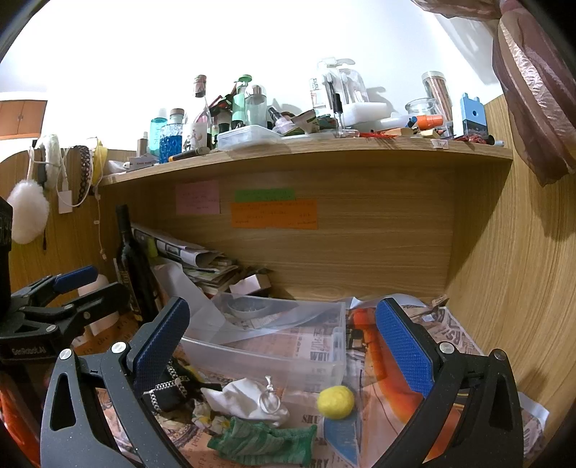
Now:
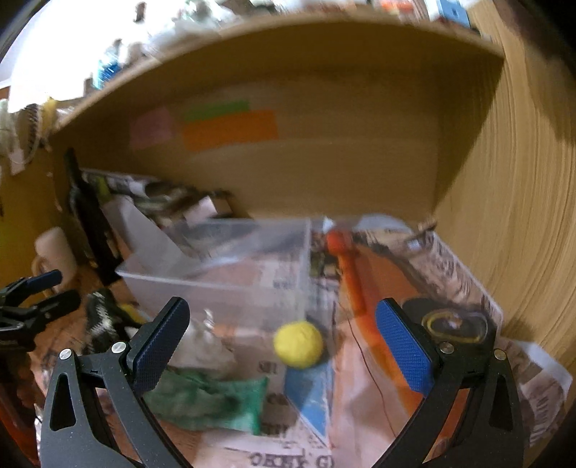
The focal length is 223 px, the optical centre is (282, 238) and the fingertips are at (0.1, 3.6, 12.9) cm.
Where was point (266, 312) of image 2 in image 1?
[306, 377]
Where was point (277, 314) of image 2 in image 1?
[316, 379]
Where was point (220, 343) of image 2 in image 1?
[279, 401]
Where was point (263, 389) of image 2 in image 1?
[313, 434]
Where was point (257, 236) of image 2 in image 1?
[295, 312]
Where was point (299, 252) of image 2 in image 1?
[333, 328]
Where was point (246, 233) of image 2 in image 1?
[285, 308]
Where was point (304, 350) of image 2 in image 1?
[342, 405]
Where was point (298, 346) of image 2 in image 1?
[337, 402]
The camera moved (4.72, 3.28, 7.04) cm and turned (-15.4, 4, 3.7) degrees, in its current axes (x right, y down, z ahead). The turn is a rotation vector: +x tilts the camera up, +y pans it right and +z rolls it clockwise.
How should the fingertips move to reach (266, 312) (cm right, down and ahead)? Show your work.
In image 1: (306, 377)
Lens distortion: too large to triangulate
Estimated depth ≈ 22.8 cm
Right of the camera ≈ -1.8 cm
Down from the camera ≈ 7.9 cm
From the fingertips = (right, down, depth) - fingertips = (-1.8, 7.9, 22.8) - (0.1, 3.6, 12.9) = (-1.9, 4.3, 9.9) cm
If I closed now, would that point be between the fingertips? no
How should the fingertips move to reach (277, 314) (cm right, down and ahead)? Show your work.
In image 1: (316, 379)
Lens distortion: too large to triangulate
Estimated depth ≈ 22.7 cm
Right of the camera ≈ -0.5 cm
Down from the camera ≈ 8.1 cm
From the fingertips = (right, down, depth) - fingertips = (-0.5, 8.1, 22.7) - (0.1, 3.6, 12.9) = (-0.6, 4.5, 9.8) cm
If I closed now, would that point be between the fingertips? no
